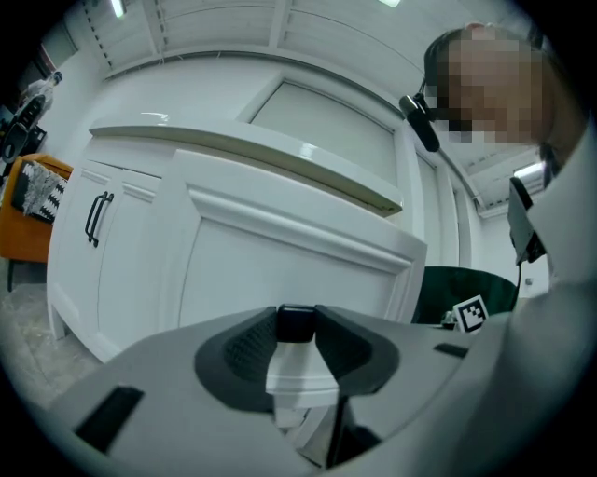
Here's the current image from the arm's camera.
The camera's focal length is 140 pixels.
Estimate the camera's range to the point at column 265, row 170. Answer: It's about 256 mm away.
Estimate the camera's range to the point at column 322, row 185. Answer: It's about 281 mm away.
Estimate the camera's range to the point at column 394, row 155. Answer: It's about 1340 mm away.
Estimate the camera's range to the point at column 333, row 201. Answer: It's about 125 mm away.
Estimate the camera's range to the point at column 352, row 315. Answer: It's about 87 mm away.
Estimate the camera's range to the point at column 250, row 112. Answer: It's about 901 mm away.
